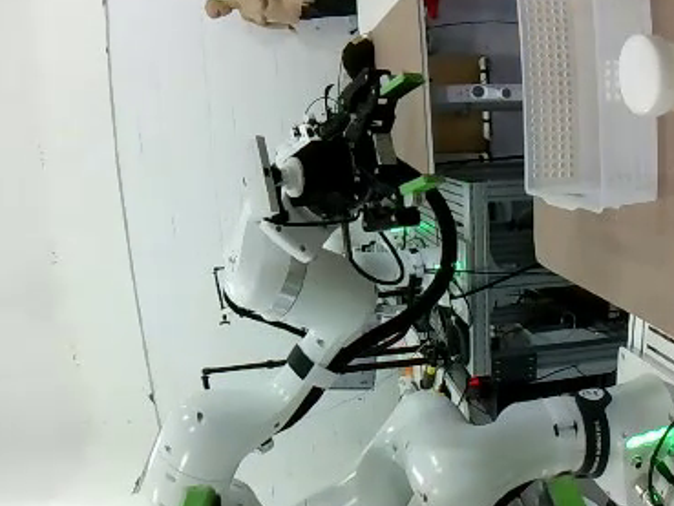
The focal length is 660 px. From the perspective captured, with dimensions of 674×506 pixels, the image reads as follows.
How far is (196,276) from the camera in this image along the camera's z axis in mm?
4448

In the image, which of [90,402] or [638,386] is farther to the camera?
[90,402]

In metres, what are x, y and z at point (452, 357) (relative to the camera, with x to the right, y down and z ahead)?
(0.373, 0.333, 2.107)

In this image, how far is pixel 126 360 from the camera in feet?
14.757

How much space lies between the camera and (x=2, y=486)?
410.0cm

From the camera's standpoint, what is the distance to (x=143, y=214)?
4329mm

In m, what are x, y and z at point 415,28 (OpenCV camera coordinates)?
(0.200, -0.587, 1.656)

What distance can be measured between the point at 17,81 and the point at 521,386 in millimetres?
3727

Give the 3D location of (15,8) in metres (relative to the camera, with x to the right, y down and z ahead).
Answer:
(-2.160, -1.709, 3.947)

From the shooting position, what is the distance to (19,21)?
13.021 feet

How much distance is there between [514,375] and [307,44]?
2858 millimetres

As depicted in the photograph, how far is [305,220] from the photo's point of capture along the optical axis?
66.7cm

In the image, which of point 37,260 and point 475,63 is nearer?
point 475,63

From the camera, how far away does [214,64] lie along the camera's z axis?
4.176m

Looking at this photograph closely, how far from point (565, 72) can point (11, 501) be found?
447.9 cm

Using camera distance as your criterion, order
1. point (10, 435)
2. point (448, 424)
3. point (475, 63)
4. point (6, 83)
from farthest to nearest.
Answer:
point (10, 435)
point (6, 83)
point (475, 63)
point (448, 424)

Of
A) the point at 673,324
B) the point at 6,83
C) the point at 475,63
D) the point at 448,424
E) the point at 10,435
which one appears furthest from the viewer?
the point at 10,435

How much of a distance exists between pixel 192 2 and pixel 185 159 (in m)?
1.045

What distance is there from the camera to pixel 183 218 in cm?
435.5

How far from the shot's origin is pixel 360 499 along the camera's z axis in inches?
32.10

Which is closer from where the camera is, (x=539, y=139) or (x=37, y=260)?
(x=539, y=139)

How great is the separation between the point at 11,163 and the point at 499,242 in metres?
3.430

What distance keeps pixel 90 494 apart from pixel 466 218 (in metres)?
3.446
